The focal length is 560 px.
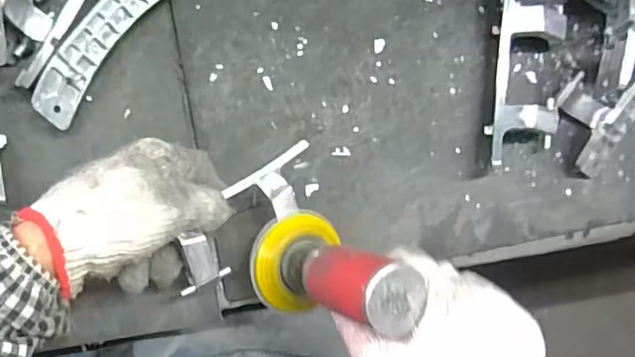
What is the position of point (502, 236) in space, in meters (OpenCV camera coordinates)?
(0.146, 0.048, 0.471)

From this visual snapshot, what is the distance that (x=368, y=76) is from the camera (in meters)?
0.452

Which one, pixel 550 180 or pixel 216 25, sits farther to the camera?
pixel 550 180

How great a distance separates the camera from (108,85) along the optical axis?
399 millimetres

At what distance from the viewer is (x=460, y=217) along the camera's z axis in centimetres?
46.5

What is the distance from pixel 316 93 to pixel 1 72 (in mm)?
231

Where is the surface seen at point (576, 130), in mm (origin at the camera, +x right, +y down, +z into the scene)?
(205, -35, 489)

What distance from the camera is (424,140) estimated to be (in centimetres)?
46.5

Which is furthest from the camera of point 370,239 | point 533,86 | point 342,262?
point 533,86

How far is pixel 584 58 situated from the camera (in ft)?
1.627

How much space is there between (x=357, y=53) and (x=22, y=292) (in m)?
0.300

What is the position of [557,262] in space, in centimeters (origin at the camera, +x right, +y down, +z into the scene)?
(61.3, 22.5, 153.1)

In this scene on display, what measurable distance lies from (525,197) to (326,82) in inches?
7.44

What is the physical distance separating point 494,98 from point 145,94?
26.9 centimetres

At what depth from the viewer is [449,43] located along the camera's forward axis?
470 millimetres

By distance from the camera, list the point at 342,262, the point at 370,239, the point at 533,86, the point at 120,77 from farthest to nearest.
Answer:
the point at 533,86 → the point at 370,239 → the point at 120,77 → the point at 342,262

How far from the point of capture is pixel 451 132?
46.9 cm

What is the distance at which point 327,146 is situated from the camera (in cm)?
44.2

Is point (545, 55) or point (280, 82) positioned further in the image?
point (545, 55)

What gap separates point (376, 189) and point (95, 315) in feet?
0.777

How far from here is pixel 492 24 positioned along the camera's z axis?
1.569 feet

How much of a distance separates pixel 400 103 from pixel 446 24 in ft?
0.237

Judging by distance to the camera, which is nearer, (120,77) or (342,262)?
(342,262)
